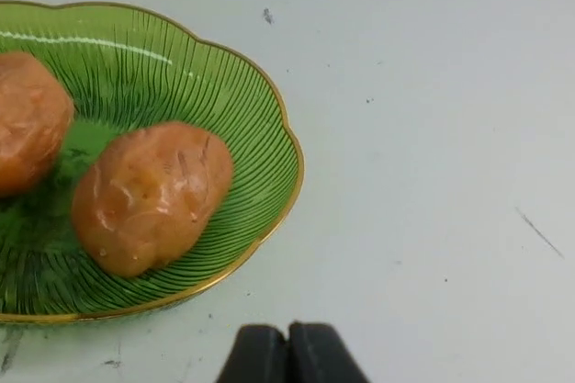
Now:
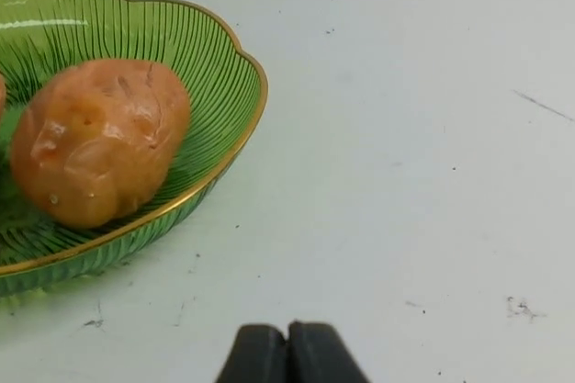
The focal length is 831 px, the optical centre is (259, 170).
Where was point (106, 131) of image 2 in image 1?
[159, 206]
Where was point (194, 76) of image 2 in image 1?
[239, 131]
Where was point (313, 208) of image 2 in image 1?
[316, 292]
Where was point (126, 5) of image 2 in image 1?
[193, 44]
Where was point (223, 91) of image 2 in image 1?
[263, 157]
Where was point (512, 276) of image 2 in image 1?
out of view
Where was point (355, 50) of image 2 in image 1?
[386, 128]
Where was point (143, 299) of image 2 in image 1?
[157, 350]
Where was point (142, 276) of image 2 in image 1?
[160, 326]
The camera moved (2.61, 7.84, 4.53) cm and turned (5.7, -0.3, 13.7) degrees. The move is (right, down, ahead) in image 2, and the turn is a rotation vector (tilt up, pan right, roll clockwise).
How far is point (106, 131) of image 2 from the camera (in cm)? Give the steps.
Same point in image 1: (159, 206)
Lens distortion: small
With the camera's turn undone = (159, 206) rotated by (-5.7, 0.3, -13.7) degrees = (184, 311)
Parallax in y = 311 - 131 = 180 px
Pixels from centre = 311 - 170 = 141 px
Depth = (focal length * move down - pixels from centre * move ahead) / parallax = (831 * 7.84 - 141 * 4.53) / 180 = (6515.04 - 638.73) / 180 = 5876.31 / 180 = 32.6 cm
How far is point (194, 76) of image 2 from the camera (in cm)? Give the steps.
Same point in image 1: (239, 131)
Lens distortion: small
With the camera's turn undone = (239, 131) rotated by (-5.7, 0.3, -13.7) degrees = (244, 218)
Parallax in y = 218 - 76 = 142 px
Pixels from centre = 218 - 170 = 48 px
Depth = (focal length * move down - pixels from centre * move ahead) / parallax = (831 * 7.84 - 48 * 4.53) / 142 = (6515.04 - 217.44) / 142 = 6297.6 / 142 = 44.3 cm
